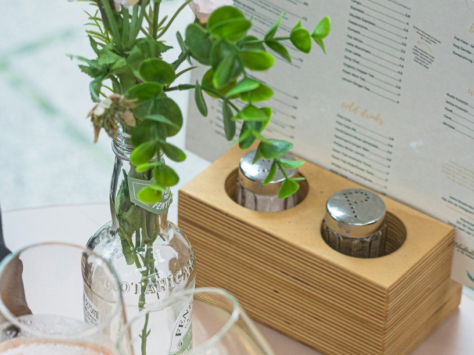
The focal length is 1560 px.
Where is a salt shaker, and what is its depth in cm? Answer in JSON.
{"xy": [263, 191], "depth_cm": 95.9}
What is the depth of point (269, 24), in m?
0.998
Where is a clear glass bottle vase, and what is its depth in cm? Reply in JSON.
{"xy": [144, 267], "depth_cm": 86.0}
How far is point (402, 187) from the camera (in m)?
0.976
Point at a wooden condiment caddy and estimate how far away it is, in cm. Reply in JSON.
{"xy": [319, 272], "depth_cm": 94.0}
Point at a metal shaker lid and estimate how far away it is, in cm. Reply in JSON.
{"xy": [355, 213], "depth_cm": 94.2}
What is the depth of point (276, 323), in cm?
98.4
